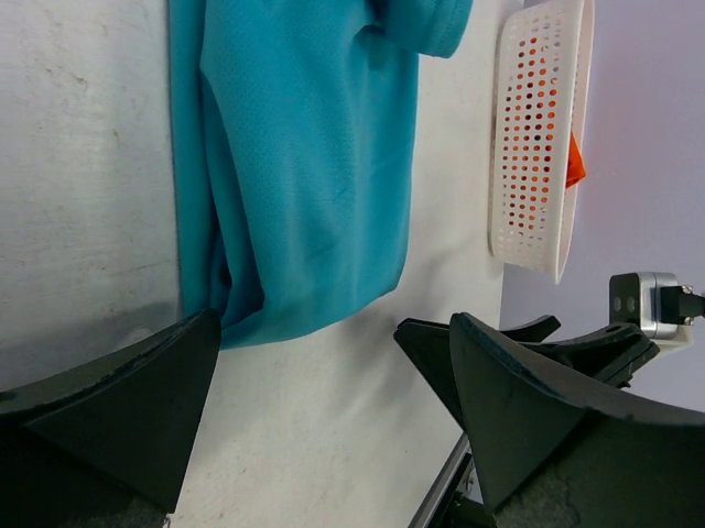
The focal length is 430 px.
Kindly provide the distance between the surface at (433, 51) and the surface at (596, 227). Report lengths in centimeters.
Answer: 58.8
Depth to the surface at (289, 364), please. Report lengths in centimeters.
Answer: 22.5
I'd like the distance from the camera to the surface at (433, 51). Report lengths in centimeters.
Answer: 20.8
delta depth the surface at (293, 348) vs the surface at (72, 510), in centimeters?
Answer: 15.3
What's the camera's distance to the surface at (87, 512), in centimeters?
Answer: 7.7
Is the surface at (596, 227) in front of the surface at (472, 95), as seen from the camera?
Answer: no
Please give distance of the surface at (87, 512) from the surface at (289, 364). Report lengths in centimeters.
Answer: 14.9
